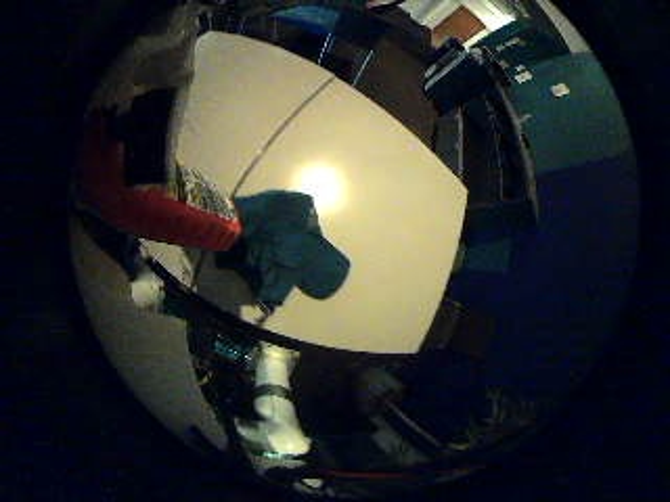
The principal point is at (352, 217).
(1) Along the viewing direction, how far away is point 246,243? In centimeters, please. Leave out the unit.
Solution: 28.8
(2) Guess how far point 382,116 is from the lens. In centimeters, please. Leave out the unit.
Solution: 54.7
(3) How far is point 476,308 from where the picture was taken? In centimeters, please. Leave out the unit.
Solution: 101.5
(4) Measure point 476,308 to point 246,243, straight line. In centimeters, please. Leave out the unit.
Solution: 168.7
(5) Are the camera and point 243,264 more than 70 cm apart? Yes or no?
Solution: No.
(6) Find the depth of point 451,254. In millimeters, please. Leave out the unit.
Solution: 611
